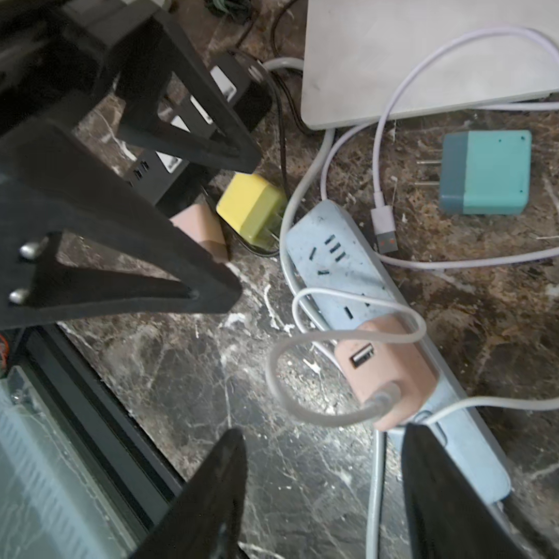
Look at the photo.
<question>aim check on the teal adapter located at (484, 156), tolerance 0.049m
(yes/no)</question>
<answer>No</answer>
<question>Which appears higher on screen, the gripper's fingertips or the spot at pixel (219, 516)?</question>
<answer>The gripper's fingertips</answer>
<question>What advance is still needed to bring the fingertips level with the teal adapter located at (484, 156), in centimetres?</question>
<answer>13.2cm</answer>
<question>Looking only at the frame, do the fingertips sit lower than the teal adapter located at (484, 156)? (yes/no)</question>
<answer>Yes</answer>
